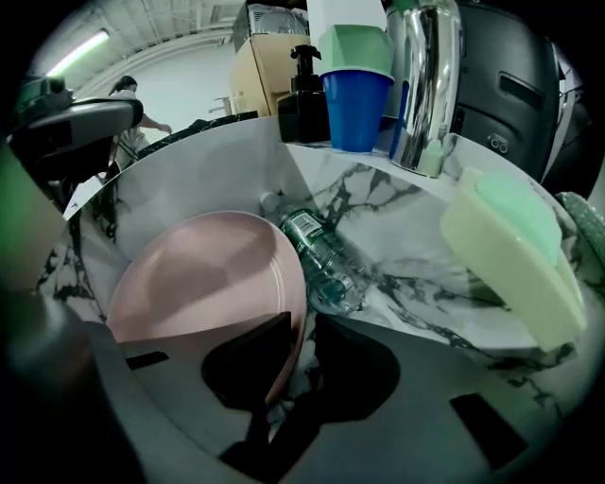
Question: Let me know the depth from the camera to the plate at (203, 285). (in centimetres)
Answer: 15.4 cm

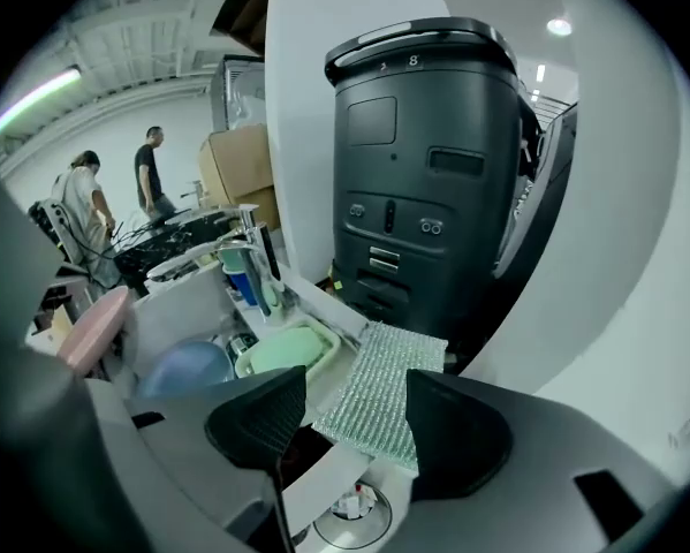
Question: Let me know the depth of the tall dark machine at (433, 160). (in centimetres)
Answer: 32.1 cm

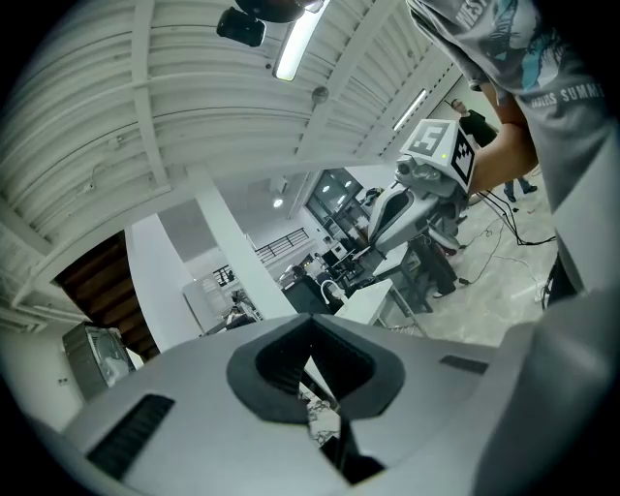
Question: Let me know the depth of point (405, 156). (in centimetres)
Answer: 16.5 cm

